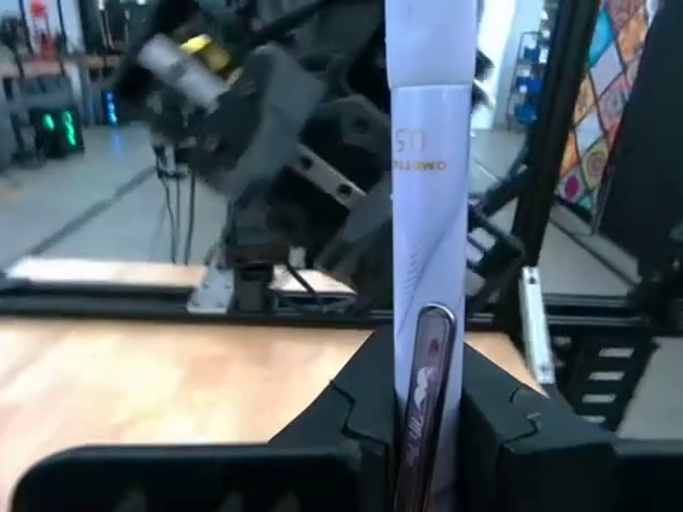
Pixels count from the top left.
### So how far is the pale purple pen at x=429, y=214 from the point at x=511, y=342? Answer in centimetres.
61.6

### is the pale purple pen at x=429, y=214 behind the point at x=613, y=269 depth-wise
No.

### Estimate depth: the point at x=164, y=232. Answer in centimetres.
317.9

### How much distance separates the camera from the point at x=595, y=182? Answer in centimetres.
366.7

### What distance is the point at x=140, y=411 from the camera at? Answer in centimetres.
47.2

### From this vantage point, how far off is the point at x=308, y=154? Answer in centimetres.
19.4

